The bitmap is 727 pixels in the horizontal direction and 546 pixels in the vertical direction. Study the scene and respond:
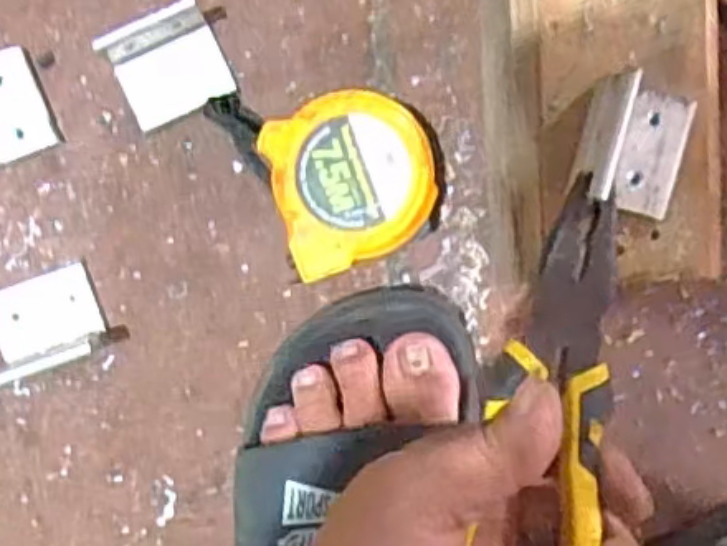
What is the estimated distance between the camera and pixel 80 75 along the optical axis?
414 millimetres

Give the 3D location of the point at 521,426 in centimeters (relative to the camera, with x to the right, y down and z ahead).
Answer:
(5.1, 4.9, 29.8)

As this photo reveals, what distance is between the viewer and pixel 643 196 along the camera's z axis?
1.132 ft

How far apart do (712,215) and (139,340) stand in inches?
9.93

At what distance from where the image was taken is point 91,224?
0.42 metres

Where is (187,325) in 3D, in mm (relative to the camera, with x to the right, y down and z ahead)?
(-81, 24, 426)

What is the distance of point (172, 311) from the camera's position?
425 mm

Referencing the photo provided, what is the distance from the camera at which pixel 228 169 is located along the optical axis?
1.383 ft

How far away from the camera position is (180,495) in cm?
43.0

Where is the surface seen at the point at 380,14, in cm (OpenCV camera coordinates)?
(0.8, -11.8, 42.2)

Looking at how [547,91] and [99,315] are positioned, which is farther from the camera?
[99,315]

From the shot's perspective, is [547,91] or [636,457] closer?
[547,91]

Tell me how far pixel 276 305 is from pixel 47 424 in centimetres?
11.8

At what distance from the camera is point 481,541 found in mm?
338

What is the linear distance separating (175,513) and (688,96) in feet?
0.94

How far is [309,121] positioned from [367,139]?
2.5cm

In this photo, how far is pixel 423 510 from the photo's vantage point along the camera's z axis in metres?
0.30

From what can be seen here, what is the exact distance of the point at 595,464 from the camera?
1.059 feet

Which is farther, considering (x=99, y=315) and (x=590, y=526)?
(x=99, y=315)

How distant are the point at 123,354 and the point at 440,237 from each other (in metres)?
0.15
